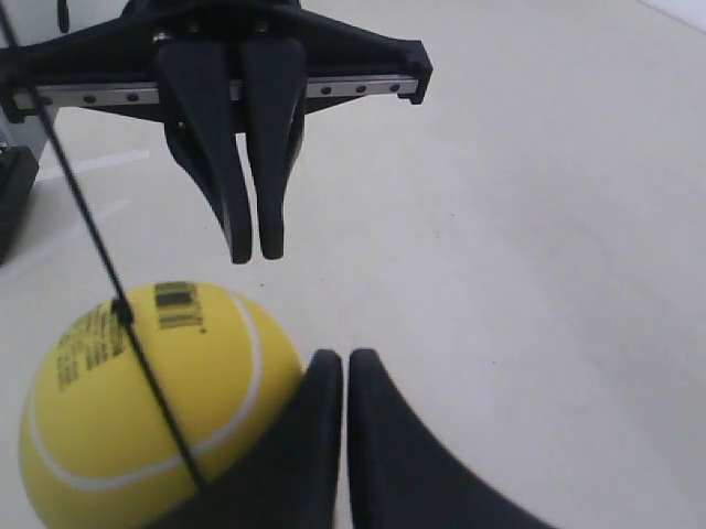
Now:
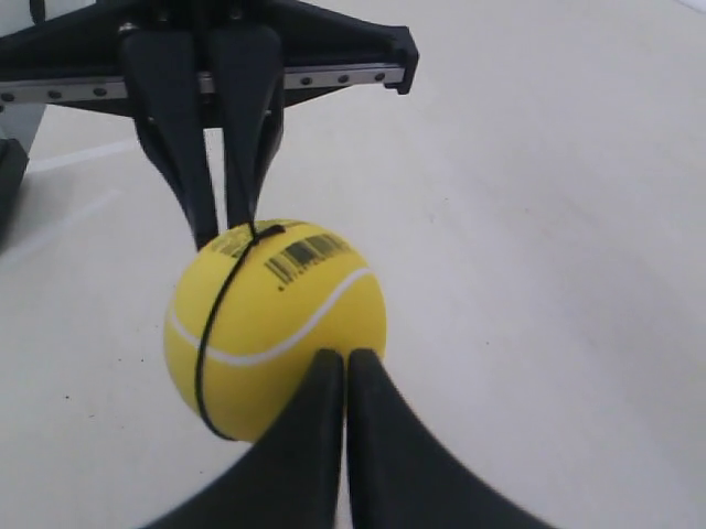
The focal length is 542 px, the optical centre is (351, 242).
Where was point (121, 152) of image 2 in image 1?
[133, 161]
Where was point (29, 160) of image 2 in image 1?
[39, 168]
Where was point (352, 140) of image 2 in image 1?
[361, 154]
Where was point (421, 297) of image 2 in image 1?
[428, 314]
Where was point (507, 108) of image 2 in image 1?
[517, 125]
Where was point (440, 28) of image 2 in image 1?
[451, 43]
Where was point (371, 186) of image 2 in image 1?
[379, 201]
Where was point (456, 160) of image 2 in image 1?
[464, 176]
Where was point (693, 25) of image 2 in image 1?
[704, 46]
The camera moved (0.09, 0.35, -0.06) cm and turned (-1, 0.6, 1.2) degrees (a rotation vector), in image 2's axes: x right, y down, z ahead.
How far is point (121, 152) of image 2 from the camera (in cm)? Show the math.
Match in image 1: (133, 161)
Lens distortion: small
With the camera's turn undone = (133, 161) rotated by (1, -0.6, -1.2) degrees = (124, 156)
Shift in y = 156 − 152 = 4 px, too small to triangulate
Depth by eye ≈ 50.1 cm
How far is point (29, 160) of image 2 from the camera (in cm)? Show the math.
Match in image 1: (39, 168)
Lens distortion: small
With the camera's turn undone = (39, 168) rotated by (1, -0.6, -1.2) degrees = (29, 165)
Shift in y = 165 − 160 = 5 px, too small to triangulate
Depth by eye ≈ 48.6 cm
